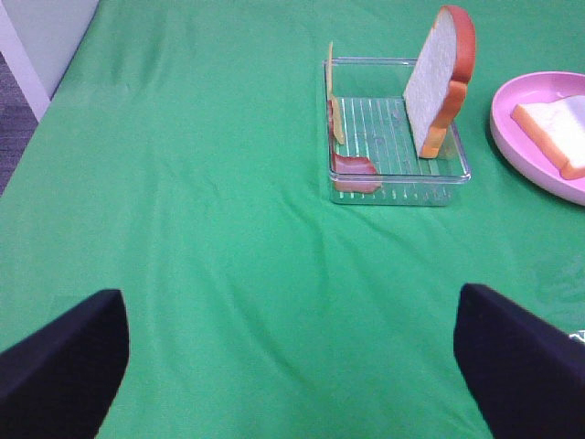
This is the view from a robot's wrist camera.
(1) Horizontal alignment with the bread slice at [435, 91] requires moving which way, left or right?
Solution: right
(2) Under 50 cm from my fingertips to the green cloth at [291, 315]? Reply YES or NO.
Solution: YES
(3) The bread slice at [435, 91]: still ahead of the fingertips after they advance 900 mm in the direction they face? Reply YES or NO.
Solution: NO
